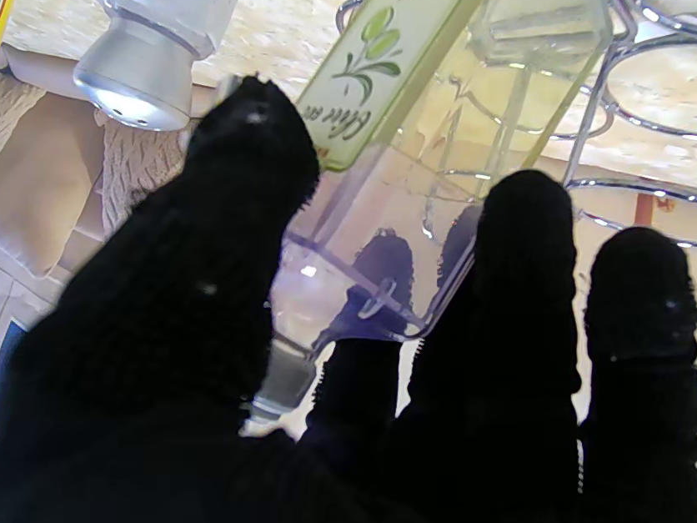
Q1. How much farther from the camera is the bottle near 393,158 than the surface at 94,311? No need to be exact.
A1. 4 cm

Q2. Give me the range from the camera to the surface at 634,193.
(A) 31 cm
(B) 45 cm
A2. (A)

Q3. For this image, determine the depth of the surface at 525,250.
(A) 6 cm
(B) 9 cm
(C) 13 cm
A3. (B)

